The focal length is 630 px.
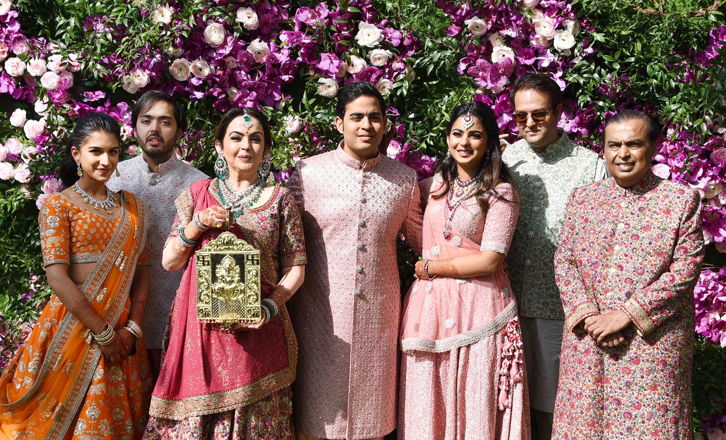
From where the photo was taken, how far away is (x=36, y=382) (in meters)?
3.36

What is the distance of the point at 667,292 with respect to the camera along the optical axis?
2.96m

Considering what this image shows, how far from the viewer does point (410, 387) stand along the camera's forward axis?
3.48 metres

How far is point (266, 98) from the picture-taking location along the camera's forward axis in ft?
15.4

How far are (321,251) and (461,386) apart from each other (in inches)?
42.1

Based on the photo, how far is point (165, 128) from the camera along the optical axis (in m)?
3.96

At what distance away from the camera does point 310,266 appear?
3646mm

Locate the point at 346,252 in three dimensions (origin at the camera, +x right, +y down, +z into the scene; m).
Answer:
(-0.10, 0.18, 3.55)

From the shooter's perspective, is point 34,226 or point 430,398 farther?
point 34,226

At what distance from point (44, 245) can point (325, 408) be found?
69.2 inches

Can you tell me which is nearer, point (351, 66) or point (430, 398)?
point (430, 398)

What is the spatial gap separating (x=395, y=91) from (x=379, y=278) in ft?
5.27

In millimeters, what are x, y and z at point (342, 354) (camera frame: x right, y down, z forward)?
(-116, 748, 3510)

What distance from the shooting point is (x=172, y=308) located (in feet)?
11.1

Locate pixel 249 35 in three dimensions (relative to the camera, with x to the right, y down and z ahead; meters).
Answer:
(-0.85, -1.39, 4.74)

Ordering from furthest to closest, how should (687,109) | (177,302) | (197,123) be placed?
(197,123) → (687,109) → (177,302)

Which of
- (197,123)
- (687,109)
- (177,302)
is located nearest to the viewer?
(177,302)

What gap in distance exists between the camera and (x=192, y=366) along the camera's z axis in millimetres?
3152

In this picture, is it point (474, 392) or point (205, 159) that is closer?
point (474, 392)

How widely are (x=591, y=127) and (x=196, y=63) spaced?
2825mm

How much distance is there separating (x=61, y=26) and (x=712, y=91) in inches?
181

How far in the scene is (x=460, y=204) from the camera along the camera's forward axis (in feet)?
11.5

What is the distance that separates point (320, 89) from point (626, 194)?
2226 mm
